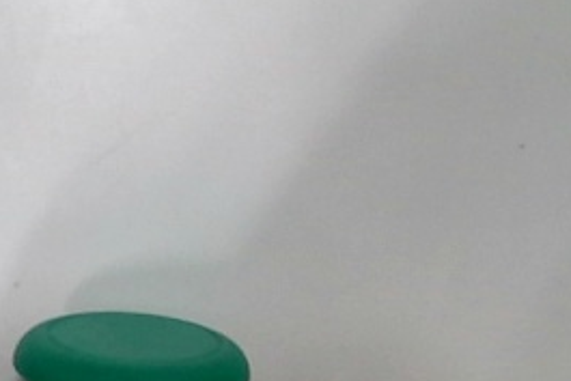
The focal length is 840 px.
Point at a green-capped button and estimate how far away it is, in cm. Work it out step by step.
Pixel: (108, 358)
Edges: (16, 349), (249, 374)
Size in pixels = sqrt((249 - 16)^2 + (374 - 349)^2) = 234 px
True size ≈ 3.7 cm
Distance from the camera = focal length * true size / size in pixels = 840 * 3.7 / 234 = 13.3 cm
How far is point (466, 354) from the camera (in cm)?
15.9
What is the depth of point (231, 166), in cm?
15.4
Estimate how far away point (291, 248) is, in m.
0.16
